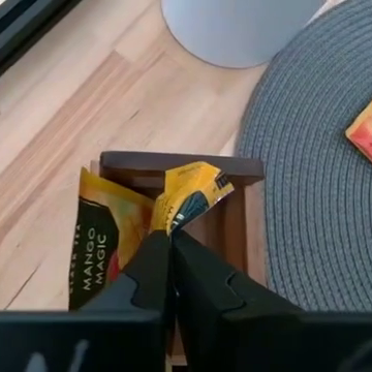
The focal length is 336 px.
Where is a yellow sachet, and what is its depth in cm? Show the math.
Location: (191, 191)
Edges: (152, 212), (220, 169)
Apparent size = √((220 − 152)² + (212 − 169)²) = 80 px
True size ≈ 2.6 cm
Distance = focal length × true size ÷ apparent size = 336 × 2.6 ÷ 80 = 10.9 cm
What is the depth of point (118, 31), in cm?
21.4
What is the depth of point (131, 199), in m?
0.13
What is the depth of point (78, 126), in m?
0.20
